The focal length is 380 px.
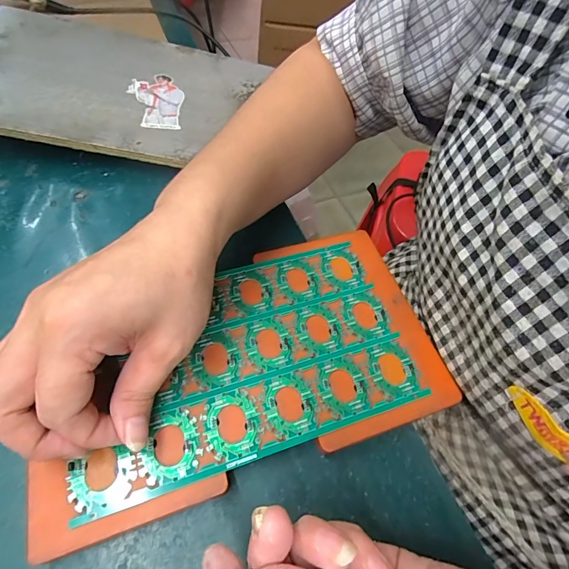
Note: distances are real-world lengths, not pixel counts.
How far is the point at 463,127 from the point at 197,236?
164 millimetres

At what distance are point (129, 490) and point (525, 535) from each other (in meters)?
0.237

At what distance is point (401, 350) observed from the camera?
0.244 meters

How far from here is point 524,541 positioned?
0.237 metres

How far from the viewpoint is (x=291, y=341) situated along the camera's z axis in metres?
0.241

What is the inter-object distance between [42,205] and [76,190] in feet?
0.093

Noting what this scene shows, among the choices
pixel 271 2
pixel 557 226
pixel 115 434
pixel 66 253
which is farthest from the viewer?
pixel 271 2

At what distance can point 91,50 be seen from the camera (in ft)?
1.239

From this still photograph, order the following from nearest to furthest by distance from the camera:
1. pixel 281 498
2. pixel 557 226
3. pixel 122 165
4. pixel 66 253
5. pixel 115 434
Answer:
pixel 557 226 < pixel 115 434 < pixel 281 498 < pixel 66 253 < pixel 122 165

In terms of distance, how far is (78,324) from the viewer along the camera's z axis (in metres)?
0.154

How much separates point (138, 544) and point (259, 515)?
0.091 m

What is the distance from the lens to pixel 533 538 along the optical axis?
23.4 cm

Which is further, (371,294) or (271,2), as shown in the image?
(271,2)

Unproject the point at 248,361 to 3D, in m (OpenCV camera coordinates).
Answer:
(-0.022, 0.047, 0.232)

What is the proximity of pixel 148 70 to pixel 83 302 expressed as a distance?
12.81 inches

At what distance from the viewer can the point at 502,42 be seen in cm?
18.3

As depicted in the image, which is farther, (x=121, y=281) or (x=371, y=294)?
(x=371, y=294)

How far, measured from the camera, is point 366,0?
246mm

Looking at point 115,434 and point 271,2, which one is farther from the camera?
point 271,2

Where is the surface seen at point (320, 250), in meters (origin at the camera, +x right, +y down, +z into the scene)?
(0.027, -0.026, 0.281)

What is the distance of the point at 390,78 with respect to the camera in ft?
0.795

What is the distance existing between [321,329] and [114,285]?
13.3 cm

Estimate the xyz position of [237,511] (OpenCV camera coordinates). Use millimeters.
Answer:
(-25, 121, 204)
